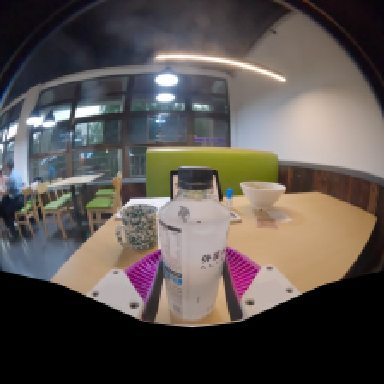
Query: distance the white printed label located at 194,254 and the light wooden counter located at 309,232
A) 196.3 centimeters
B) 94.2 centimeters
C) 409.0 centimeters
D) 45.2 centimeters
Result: D
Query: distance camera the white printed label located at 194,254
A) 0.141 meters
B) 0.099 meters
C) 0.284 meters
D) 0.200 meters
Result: B
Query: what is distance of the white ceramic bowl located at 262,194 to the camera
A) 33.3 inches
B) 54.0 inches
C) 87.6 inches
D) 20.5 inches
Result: D
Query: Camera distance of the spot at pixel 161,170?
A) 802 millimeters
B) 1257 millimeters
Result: B
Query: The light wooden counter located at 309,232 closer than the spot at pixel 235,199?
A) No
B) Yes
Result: B
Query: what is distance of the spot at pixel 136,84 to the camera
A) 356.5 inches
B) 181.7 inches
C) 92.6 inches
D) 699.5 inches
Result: C
